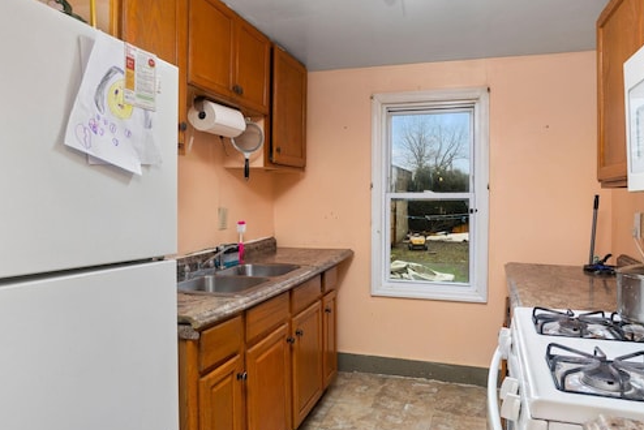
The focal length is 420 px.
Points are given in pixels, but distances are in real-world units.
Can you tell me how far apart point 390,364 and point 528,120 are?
76.3 inches

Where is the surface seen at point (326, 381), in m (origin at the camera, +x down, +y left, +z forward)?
(1.07, -0.03, 2.70)

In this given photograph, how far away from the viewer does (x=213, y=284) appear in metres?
2.19

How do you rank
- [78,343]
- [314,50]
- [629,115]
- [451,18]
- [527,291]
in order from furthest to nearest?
[314,50]
[451,18]
[527,291]
[629,115]
[78,343]

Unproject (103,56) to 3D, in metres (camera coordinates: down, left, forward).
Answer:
(-0.31, 0.43, 0.83)

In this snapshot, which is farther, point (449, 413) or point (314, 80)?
point (314, 80)

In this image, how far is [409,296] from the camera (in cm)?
306

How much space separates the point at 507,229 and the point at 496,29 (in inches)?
49.9

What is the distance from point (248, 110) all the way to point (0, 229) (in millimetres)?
1890

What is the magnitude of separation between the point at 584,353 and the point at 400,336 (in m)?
2.10

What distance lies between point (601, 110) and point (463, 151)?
1.10 meters

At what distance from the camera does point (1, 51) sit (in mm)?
659

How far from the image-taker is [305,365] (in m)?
2.32

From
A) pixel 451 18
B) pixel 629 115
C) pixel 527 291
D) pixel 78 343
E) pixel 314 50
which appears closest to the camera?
pixel 78 343

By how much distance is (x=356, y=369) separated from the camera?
3.15 m

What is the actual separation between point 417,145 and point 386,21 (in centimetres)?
101

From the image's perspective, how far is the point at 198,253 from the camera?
2308 millimetres

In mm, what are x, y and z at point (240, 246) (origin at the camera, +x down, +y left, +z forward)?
(198, 502, 2608)

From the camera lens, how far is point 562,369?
3.18 ft

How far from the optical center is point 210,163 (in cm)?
249

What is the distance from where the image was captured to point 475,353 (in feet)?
9.63

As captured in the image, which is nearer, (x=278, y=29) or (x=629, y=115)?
(x=629, y=115)

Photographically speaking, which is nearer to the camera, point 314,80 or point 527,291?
point 527,291
